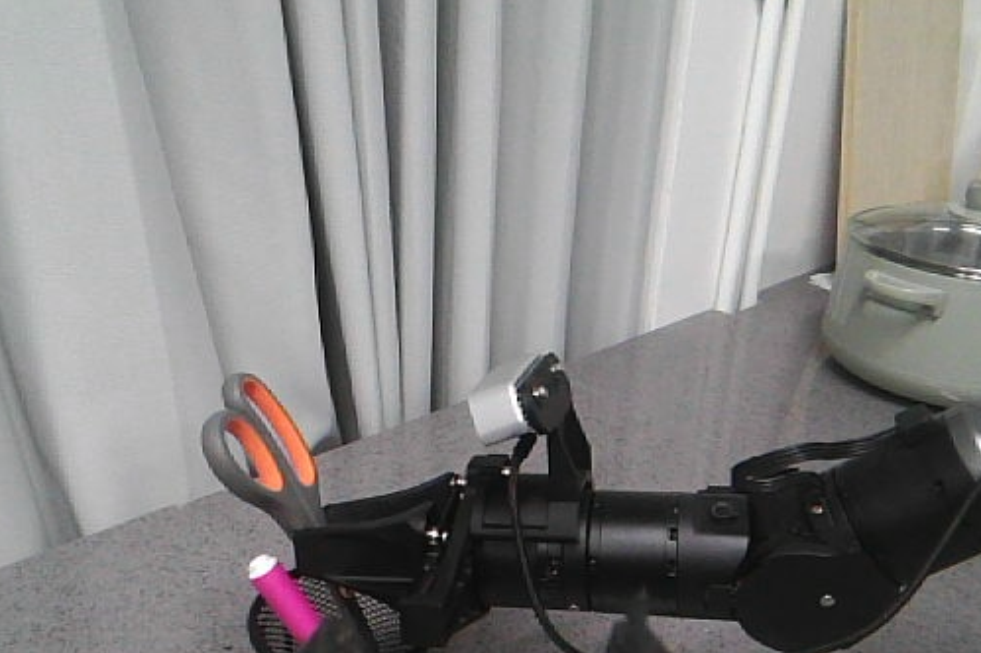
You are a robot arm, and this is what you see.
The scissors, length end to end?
71 mm
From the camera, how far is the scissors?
438 mm
